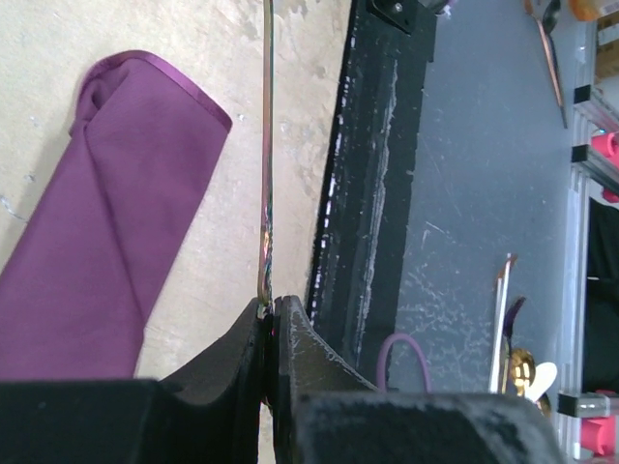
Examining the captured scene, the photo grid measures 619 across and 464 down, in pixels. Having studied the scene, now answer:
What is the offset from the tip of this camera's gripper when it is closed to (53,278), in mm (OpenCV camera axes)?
(-142, 2, 96)

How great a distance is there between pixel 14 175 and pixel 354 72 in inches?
12.67

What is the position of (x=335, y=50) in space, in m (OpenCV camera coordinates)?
(0.026, -0.185, 0.425)

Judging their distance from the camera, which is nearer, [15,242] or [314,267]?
[15,242]

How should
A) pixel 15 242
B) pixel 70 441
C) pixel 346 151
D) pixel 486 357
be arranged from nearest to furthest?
pixel 70 441, pixel 15 242, pixel 346 151, pixel 486 357

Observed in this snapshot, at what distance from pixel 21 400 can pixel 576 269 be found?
0.845 metres

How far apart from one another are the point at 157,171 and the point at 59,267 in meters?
0.086

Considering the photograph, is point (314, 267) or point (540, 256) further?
point (540, 256)

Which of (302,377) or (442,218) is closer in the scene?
(302,377)

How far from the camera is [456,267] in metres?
0.516

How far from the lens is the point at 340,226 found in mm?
413

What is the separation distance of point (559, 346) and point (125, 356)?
0.669 meters

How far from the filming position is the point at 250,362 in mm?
91

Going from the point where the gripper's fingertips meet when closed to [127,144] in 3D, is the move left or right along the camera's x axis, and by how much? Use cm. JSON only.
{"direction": "left", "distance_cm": 10.7}

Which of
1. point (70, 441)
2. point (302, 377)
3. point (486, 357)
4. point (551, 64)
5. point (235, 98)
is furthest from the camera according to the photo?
point (551, 64)

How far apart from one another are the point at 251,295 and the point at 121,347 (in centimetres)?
11.5

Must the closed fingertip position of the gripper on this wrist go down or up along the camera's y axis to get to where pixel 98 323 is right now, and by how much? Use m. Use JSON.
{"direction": "down", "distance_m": 0.032}

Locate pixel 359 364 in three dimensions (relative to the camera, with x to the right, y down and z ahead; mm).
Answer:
(49, 133, 414)

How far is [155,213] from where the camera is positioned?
0.942ft

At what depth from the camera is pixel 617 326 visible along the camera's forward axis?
84.8 centimetres

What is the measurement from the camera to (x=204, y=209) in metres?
0.331

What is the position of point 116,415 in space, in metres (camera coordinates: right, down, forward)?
(-0.015, 0.014, 0.032)

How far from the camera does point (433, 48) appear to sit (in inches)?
20.24

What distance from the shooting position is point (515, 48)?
637 millimetres

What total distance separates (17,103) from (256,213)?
0.607 feet

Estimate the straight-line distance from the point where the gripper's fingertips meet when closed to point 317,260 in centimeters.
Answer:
24.9

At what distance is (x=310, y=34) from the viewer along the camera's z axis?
40.7 cm
